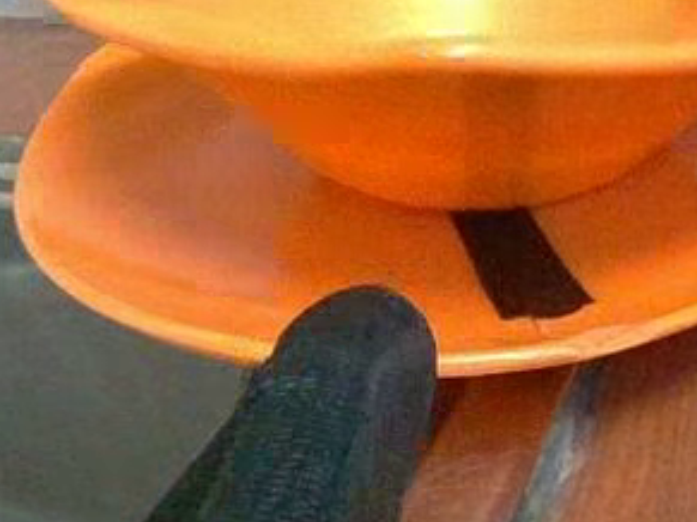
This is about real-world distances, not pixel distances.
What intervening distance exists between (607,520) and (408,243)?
77 millimetres

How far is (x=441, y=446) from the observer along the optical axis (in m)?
0.169

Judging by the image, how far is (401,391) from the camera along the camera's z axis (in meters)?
0.085

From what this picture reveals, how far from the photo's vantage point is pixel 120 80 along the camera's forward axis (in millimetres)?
274

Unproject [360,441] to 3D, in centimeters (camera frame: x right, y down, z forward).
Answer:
(0.1, 1.3, 7.2)

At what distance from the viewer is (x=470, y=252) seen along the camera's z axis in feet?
0.653

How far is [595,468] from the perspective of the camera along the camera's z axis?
0.524ft

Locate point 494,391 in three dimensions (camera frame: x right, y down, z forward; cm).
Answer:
(2.7, 2.4, 17.5)

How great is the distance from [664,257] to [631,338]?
41 mm

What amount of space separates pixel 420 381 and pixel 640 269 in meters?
0.101

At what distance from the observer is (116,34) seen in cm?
16.5

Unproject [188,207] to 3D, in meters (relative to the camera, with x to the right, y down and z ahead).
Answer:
(-0.035, -0.012, 0.225)

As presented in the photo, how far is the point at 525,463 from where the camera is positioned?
16.1cm

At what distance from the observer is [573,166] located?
18.9 centimetres

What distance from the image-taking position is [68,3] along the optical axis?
0.571 ft
